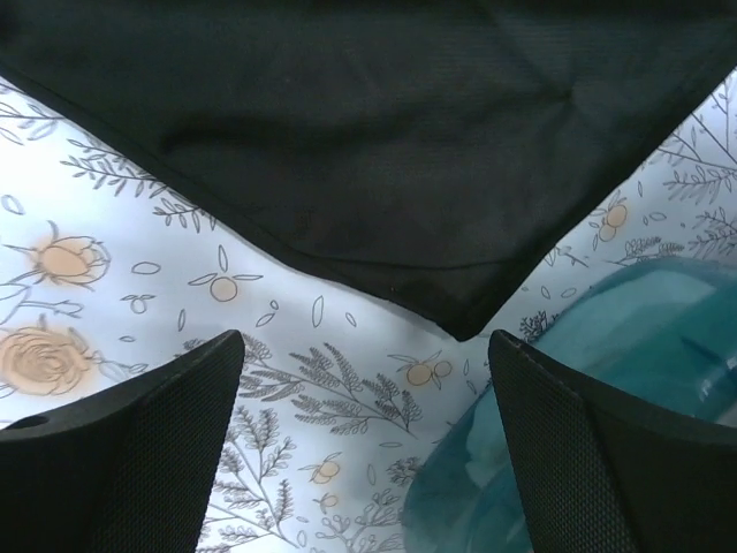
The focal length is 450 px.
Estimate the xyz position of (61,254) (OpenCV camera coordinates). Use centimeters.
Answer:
(-9.5, -0.9, 13.9)

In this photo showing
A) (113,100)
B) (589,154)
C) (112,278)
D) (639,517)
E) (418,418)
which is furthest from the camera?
(418,418)

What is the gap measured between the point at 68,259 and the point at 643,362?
0.17m

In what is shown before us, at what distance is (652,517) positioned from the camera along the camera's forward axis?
0.210 feet

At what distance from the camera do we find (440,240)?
0.542 feet

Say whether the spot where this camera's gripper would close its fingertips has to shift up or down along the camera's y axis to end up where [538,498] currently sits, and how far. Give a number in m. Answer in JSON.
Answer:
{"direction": "down", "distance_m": 0.032}

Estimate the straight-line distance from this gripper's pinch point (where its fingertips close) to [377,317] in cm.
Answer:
2.9

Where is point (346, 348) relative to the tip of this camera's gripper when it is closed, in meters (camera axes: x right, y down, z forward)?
(-0.008, 0.007, 0.030)

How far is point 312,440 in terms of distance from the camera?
0.635ft

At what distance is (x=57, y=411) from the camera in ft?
0.27

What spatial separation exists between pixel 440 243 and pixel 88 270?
118mm

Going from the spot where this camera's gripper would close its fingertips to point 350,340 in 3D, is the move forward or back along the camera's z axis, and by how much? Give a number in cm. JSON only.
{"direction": "forward", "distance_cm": 2.9}

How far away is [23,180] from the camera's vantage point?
12.8 cm

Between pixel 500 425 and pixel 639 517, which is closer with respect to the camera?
pixel 639 517

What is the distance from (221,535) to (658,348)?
19.2 centimetres

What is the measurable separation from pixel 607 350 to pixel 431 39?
4.72 inches

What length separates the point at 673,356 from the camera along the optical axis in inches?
4.75

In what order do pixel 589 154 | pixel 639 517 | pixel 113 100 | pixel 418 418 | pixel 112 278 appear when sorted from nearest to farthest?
pixel 639 517, pixel 113 100, pixel 112 278, pixel 589 154, pixel 418 418

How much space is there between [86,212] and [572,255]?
18.0 cm

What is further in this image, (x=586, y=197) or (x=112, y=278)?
(x=586, y=197)

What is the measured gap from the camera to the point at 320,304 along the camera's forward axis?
0.17 metres

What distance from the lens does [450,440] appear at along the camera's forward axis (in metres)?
0.21

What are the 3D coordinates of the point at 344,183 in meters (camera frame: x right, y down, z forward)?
(-0.008, -0.033, 0.151)

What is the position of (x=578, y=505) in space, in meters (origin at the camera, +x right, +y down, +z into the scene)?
(0.040, 0.043, 0.085)

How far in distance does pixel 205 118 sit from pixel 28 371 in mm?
104

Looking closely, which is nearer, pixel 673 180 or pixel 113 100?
pixel 113 100

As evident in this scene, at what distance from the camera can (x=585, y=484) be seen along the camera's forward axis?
0.271ft
